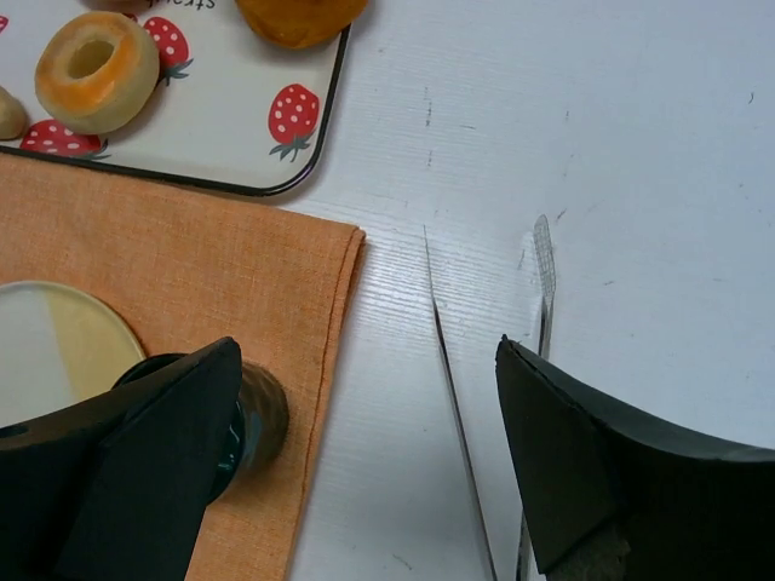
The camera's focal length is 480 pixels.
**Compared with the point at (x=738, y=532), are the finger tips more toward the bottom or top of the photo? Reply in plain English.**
The finger tips are closer to the top edge than the point at (x=738, y=532).

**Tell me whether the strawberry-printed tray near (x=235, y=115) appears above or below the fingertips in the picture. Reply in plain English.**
In the picture, the strawberry-printed tray near (x=235, y=115) is above the fingertips.

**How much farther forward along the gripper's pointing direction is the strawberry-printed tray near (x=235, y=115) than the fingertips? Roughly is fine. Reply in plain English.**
For the fingertips to be even with the strawberry-printed tray near (x=235, y=115), the arm must advance 27 cm.

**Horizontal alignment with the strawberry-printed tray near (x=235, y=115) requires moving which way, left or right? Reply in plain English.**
Relative to the gripper, the strawberry-printed tray near (x=235, y=115) is on the left.

